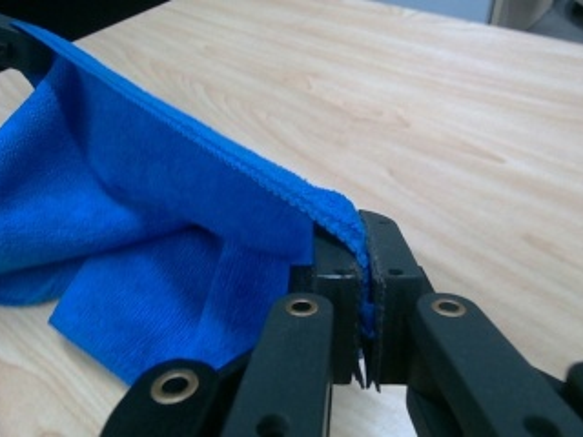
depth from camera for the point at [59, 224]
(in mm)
Looks like 227 mm.

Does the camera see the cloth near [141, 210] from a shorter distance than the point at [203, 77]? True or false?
True

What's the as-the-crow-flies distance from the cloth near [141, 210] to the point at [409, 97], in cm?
Around 22.0 cm.

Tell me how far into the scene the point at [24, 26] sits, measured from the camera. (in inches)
I'd estimate 9.0 in.

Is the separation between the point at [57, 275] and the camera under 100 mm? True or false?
False

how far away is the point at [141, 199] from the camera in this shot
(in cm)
About 22.8 cm.

